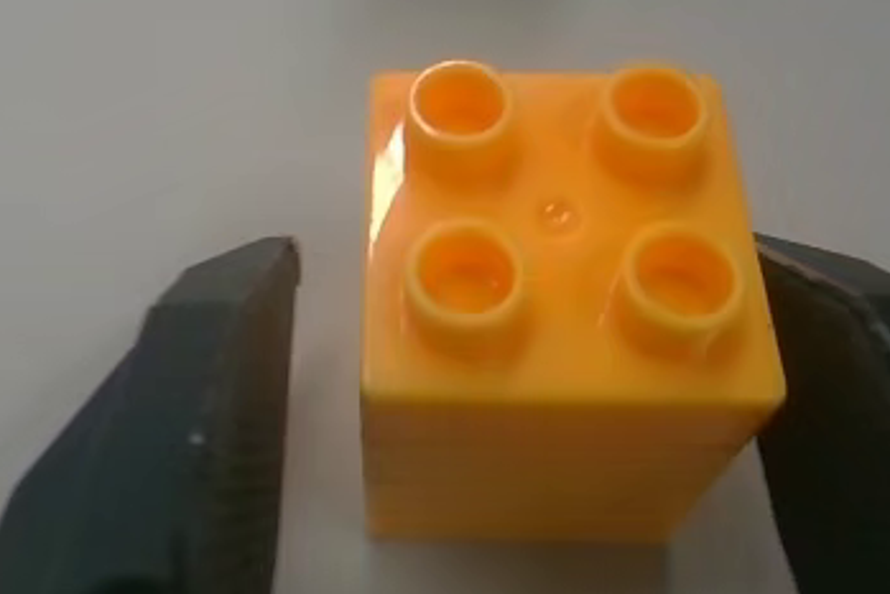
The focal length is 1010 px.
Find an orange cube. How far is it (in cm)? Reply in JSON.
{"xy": [572, 358], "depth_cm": 7.6}
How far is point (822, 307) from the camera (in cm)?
8.2
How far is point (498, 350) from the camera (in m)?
0.076
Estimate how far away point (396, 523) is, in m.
0.096
